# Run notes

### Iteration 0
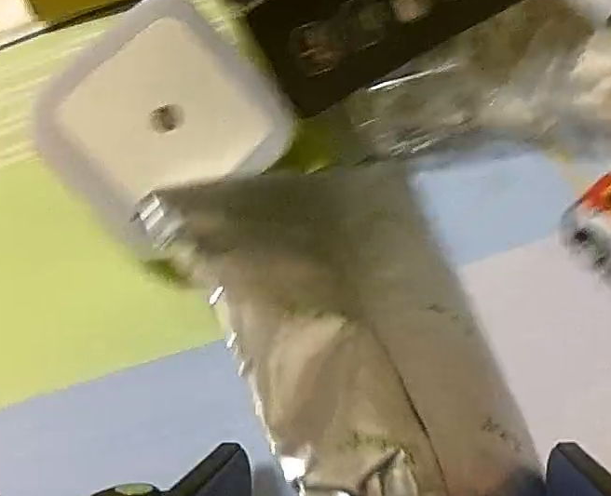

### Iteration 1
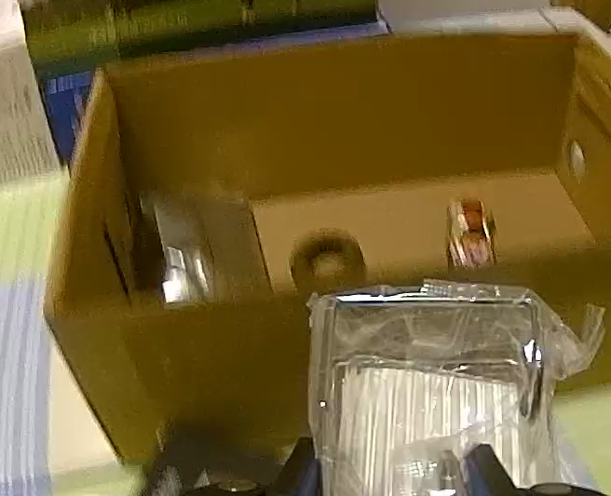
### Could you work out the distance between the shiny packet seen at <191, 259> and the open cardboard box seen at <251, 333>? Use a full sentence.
The shiny packet seen at <191, 259> and the open cardboard box seen at <251, 333> are 114 mm apart.

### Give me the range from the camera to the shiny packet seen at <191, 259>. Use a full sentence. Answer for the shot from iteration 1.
Looking through the camera, the shiny packet seen at <191, 259> is about 400 mm away.

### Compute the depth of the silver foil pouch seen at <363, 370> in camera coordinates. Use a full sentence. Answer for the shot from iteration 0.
The silver foil pouch seen at <363, 370> sits 123 mm from the camera.

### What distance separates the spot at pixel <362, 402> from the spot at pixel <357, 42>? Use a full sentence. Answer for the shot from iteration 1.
Between the spot at pixel <362, 402> and the spot at pixel <357, 42>, the distance is 320 mm.

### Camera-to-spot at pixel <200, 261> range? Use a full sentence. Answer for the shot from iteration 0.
The picture puts the spot at pixel <200, 261> at a depth of 128 mm.

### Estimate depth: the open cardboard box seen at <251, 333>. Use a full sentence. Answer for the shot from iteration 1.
Along the camera's viewing axis, the open cardboard box seen at <251, 333> is 298 mm out.

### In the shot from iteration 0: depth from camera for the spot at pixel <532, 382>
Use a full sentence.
The camera sees the spot at pixel <532, 382> at a depth of 184 mm.

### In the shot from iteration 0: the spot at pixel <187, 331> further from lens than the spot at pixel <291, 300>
yes

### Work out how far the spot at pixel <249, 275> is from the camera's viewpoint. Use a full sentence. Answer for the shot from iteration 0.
The spot at pixel <249, 275> sits 130 mm from the camera.

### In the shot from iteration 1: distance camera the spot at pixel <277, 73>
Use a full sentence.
The distance between the camera and the spot at pixel <277, 73> comes out to 448 mm.

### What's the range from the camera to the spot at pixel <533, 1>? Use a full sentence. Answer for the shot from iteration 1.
The spot at pixel <533, 1> lies at roughly 826 mm from the camera.

